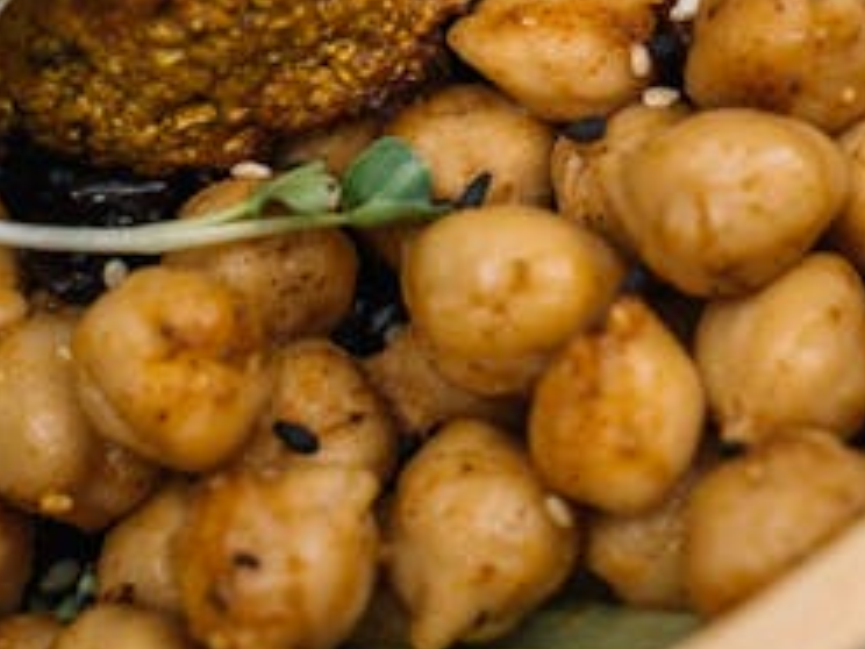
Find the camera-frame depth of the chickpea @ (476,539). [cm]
20.4 cm

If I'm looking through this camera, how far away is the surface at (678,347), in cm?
20.9 cm

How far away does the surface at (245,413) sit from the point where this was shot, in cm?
20.8 cm

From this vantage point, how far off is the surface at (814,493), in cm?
19.6 cm

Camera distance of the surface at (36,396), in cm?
21.2 cm

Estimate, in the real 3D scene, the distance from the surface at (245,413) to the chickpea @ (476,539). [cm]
1.5 cm

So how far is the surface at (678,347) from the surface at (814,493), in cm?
1.6 cm

